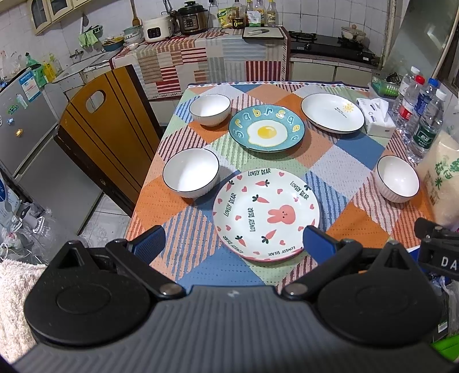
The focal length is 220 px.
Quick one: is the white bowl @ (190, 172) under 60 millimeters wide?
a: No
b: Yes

a

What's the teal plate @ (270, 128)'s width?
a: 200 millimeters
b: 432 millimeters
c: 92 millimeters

a

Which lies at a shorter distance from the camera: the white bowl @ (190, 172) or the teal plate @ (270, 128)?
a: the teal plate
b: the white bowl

b

